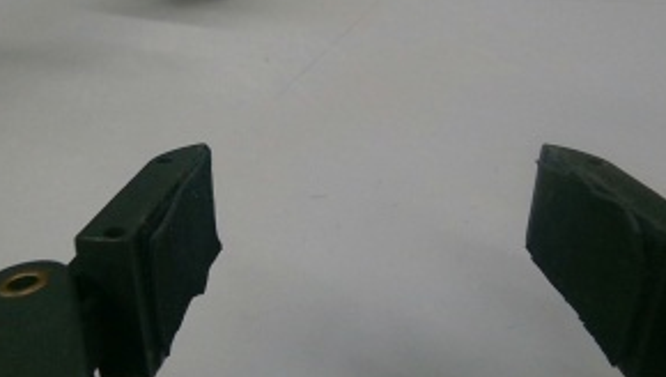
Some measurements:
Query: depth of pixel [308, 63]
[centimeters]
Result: 26.7 centimeters
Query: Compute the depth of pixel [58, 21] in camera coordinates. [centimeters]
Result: 37.9 centimeters
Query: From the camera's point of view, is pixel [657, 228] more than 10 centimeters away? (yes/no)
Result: no
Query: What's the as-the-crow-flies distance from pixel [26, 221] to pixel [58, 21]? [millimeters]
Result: 239 millimeters
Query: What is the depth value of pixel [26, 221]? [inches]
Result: 8.2 inches
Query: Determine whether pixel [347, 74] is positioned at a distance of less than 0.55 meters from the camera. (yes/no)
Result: yes
